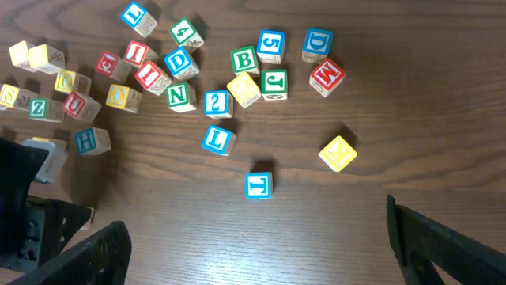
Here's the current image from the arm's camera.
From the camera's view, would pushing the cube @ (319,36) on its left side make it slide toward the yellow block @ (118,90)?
No.
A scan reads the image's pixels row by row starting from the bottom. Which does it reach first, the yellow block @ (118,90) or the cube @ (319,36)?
The yellow block.
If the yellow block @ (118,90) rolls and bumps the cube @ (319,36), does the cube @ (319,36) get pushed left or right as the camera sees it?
Right.
